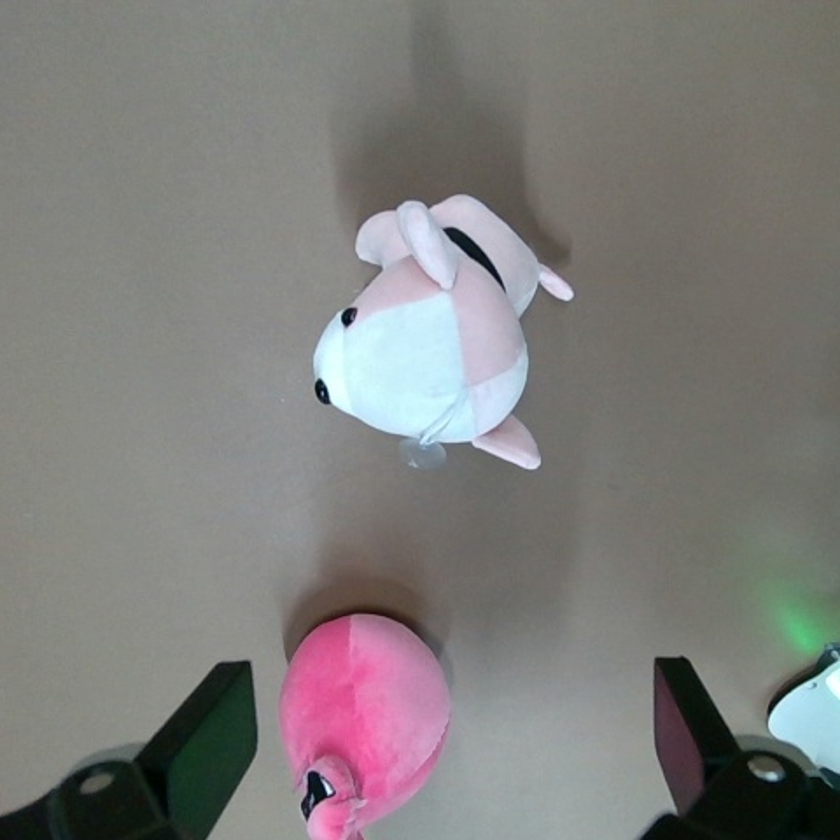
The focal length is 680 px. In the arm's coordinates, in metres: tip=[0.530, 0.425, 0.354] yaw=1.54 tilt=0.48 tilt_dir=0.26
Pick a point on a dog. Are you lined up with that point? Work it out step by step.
Dog: at (434, 350)
Spot straight below the gripper: (407, 315)
Offset right in the picture ≈ 0.011 m
Offset up in the picture ≈ -0.016 m
Picture right, in the arm's axes = (cos(yaw), sin(yaw)) = (cos(1.54), sin(1.54)) = (0.031, 1.000)
Picture up, in the arm's axes = (-sin(yaw), cos(yaw)) = (-1.000, 0.031)
Move = offset right × picture right + offset up × picture up = 0.011 × (0.031, 1.000) + (-0.016) × (-1.000, 0.031) = (0.016, 0.011) m
Target = tip + move = (0.530, 0.425) + (0.016, 0.011) = (0.546, 0.436) m
Distance to move = √(0.016² + 0.011²) = 0.019 m
Lined up (within 0.02 m)? 0.019 < 0.02, so yes
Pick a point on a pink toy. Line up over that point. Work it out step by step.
Pink toy: at (364, 709)
Spot straight below the gripper: (407, 315)
Offset right in the picture ≈ -0.062 m
Offset up in the picture ≈ -0.352 m
Picture right, in the arm's axes = (cos(yaw), sin(yaw)) = (cos(1.54), sin(1.54)) = (0.031, 1.000)
Picture up, in the arm's axes = (-sin(yaw), cos(yaw)) = (-1.000, 0.031)
Move = offset right × picture right + offset up × picture up = -0.062 × (0.031, 1.000) + (-0.352) × (-1.000, 0.031) = (0.350, -0.073) m
Target = tip + move = (0.530, 0.425) + (0.350, -0.073) = (0.880, 0.352) m
Distance to move = √(0.350² + (-0.073)²) = 0.358 m
Lined up to begin with (within 0.02 m)? 0.358 ≥ 0.02, so no
